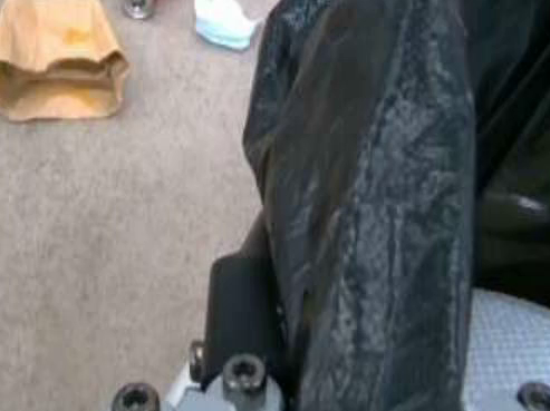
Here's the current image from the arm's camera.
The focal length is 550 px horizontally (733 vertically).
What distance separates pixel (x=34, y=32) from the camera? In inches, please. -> 27.2 in
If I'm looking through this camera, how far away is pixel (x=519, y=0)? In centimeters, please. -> 15.9 cm
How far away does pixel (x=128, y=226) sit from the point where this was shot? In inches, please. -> 25.1 in
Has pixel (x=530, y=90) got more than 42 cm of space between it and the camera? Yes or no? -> no
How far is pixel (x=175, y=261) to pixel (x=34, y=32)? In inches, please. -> 11.7 in
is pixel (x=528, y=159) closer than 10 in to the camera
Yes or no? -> yes
